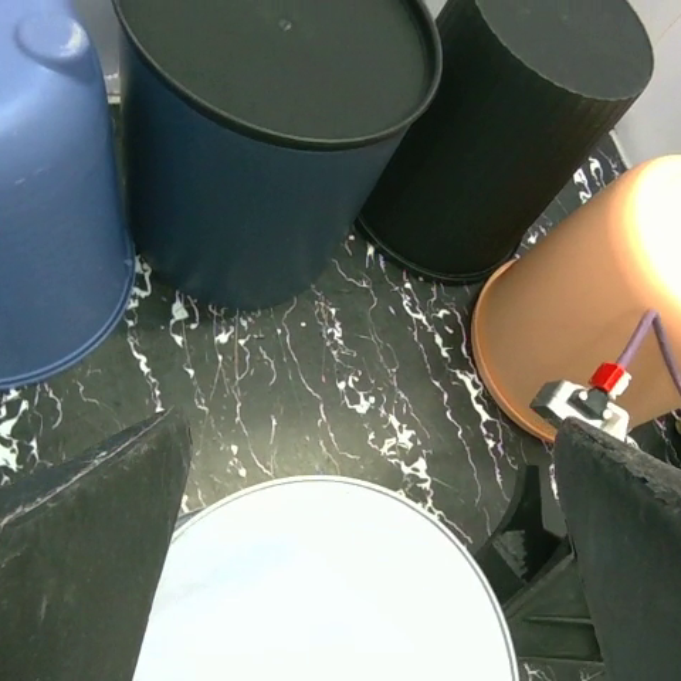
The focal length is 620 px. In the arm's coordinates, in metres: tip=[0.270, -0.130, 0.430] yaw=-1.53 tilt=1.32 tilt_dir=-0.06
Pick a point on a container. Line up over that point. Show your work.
Container: at (277, 91)
Going straight down, the gripper lands at: (191, 562)
Offset right in the image ≈ -0.006 m (as if seen from straight overhead; perspective puts the point's pixel right of the landing spot)
Offset up in the image ≈ 0.273 m
Image right, in the arm's axes = (cos(yaw), sin(yaw)) = (cos(-1.53), sin(-1.53)) = (0.041, -0.999)
Image up, in the arm's axes = (-sin(yaw), cos(yaw)) = (0.999, 0.041)
Move = offset right × image right + offset up × image up = -0.006 × (0.041, -0.999) + 0.273 × (0.999, 0.041) = (0.272, 0.017) m
Goal = tip + move = (0.270, -0.130) + (0.272, 0.017) = (0.542, -0.113) m
Distance to move = √(0.272² + 0.017²) = 0.273 m
Lined up before the move (within 0.02 m)? 0.273 ≥ 0.02, so no
